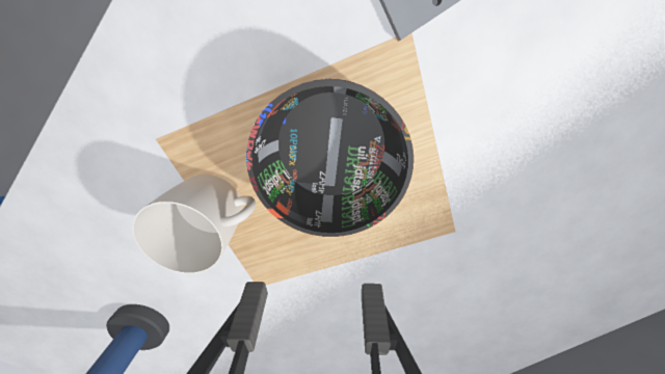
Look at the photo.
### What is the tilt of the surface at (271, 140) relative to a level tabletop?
71 deg.

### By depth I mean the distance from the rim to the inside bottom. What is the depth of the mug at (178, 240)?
6.8 centimetres.

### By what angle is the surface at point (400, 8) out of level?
0 deg.

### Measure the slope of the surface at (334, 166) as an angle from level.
0 deg.

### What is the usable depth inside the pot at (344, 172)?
6.2 centimetres.

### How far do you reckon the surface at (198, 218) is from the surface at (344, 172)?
19.5 centimetres.

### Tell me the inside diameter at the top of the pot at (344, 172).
14.2 centimetres.

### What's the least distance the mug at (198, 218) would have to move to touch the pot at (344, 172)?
2.3 centimetres.

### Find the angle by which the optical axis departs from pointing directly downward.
26 deg.

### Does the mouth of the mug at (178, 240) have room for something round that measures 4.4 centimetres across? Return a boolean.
True

